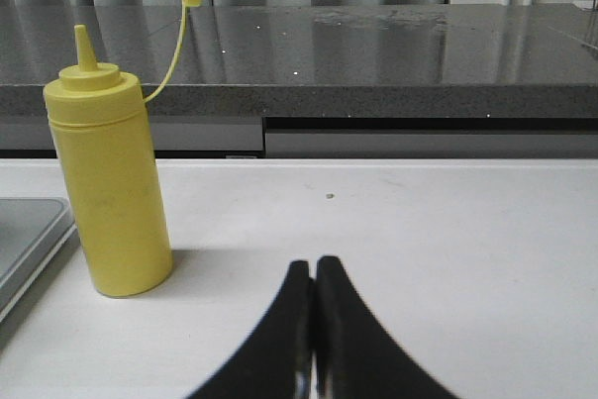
Q: Which border of the image, left or right, is nearer to the scale at (x=36, y=226)?
A: Left
Q: Where would the scale at (x=36, y=226) land, top or bottom, once the image is given a quarter-turn clockwise?
A: Top
Q: If the frame stays fixed, which way must the picture move to put the bottle at (x=95, y=102) in the centre, left or right?
A: Right
Q: If the gripper moves right in the camera's view, relative to the bottle at (x=95, y=102) is it heading away from it or toward it?
A: Away from it
